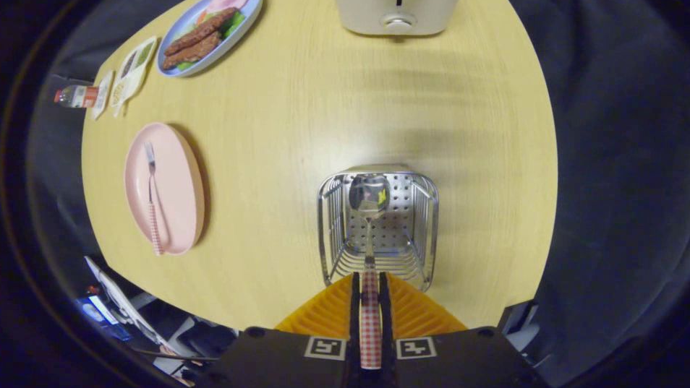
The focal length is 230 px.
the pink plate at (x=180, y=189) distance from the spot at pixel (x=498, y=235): 43.9 centimetres.
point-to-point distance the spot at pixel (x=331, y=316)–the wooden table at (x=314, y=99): 23.8 centimetres.
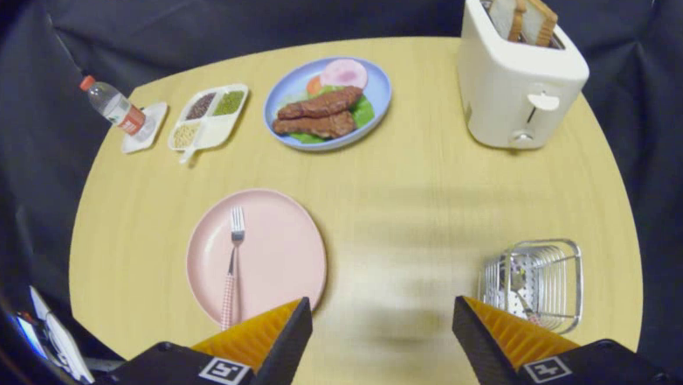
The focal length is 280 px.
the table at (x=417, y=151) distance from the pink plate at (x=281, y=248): 23.3 centimetres.
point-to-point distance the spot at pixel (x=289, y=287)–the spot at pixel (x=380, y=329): 12.0 centimetres.
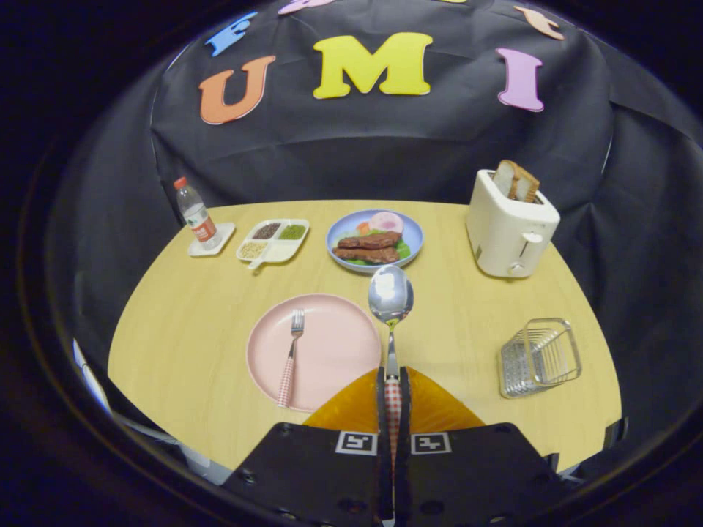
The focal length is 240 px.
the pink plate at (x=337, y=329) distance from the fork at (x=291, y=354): 8.6 centimetres.
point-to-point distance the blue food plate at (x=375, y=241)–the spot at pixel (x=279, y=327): 25.4 centimetres.
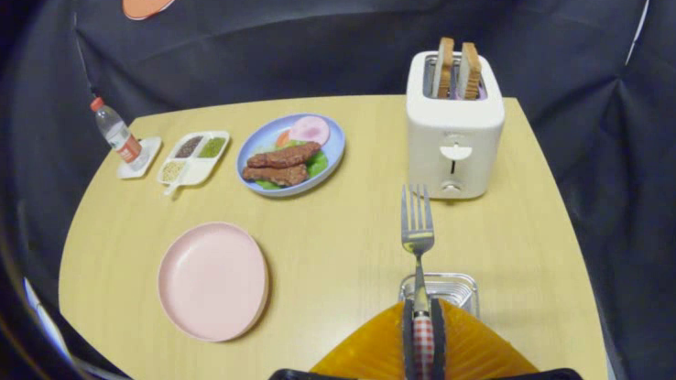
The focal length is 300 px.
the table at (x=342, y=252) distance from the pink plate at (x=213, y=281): 21.1 centimetres.
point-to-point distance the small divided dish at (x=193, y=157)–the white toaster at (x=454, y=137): 53.4 centimetres.
